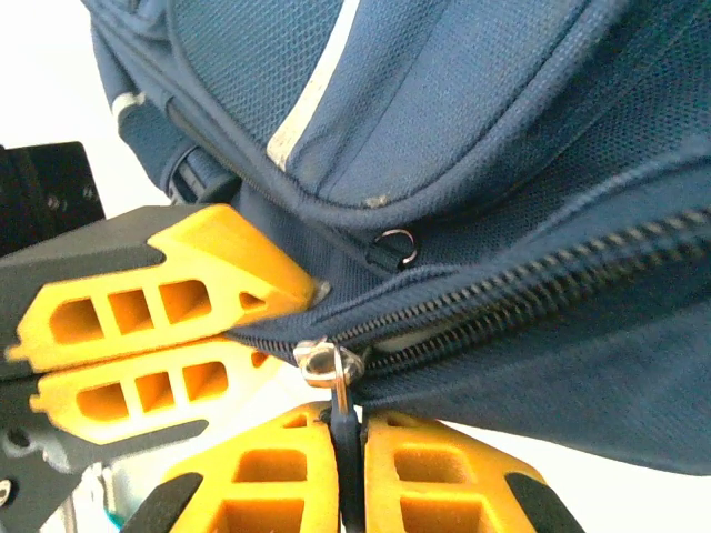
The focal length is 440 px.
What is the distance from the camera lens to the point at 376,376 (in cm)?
8.5

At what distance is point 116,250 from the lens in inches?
3.45

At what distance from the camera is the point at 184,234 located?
3.76 inches

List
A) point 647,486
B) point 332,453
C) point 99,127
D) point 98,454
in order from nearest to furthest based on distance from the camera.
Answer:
point 332,453
point 98,454
point 647,486
point 99,127

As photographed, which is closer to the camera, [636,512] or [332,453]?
[332,453]

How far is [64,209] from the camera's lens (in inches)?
5.16

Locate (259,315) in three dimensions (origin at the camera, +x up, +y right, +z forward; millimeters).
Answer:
(-12, -23, 100)

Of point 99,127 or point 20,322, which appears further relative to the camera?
point 99,127

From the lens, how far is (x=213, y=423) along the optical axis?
0.339 feet

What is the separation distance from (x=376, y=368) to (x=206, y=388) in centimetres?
4.6

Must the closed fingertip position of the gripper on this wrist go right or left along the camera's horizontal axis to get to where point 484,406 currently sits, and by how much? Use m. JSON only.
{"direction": "right", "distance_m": 0.022}

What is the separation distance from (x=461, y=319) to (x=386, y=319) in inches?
0.52

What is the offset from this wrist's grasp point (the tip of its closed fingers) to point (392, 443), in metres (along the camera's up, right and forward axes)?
(0.006, 0.005, -0.022)

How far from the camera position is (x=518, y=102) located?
0.243ft

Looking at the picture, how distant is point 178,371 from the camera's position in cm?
9.8

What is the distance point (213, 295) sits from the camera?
96mm

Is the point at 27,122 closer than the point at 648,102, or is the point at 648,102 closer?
the point at 648,102

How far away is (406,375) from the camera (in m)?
0.08

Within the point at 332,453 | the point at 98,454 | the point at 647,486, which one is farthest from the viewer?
the point at 647,486

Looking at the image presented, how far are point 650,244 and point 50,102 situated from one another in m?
0.68

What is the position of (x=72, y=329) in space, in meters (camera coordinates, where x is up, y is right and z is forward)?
(-0.014, -0.061, 0.092)

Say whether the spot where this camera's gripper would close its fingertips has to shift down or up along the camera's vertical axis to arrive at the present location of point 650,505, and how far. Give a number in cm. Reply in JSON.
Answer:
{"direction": "down", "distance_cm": 4.8}

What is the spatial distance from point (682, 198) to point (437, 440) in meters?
0.06

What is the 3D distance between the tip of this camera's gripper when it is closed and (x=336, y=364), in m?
0.02

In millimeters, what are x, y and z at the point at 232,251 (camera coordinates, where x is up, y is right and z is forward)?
(3, -29, 102)

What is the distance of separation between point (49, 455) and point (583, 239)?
12.3cm

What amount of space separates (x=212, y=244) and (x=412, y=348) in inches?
2.03
